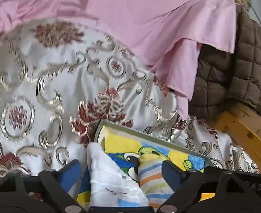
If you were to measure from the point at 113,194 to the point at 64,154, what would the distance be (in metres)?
0.152

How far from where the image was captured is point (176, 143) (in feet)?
1.846

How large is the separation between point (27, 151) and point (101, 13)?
2.226 ft

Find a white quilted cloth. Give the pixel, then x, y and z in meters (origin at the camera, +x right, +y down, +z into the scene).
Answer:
[113, 182], at (-0.022, 0.100, 0.198)

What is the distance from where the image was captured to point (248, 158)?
429 millimetres

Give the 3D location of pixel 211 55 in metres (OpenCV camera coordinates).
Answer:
(0.365, -0.237, 0.648)

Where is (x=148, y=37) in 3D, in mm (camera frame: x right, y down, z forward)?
(98, -365, 810)

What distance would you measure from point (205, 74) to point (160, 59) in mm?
225

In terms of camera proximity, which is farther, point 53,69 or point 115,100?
point 115,100

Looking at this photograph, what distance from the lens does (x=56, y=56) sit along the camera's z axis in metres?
0.341

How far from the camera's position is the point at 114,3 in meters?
0.681

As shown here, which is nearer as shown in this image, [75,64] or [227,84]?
[75,64]

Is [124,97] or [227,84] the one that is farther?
[227,84]

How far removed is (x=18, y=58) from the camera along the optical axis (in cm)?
28.3

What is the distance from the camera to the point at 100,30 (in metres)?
0.503

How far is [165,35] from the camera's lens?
78.2 cm

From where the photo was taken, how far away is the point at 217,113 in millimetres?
656

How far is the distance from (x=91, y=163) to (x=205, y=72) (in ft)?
2.177
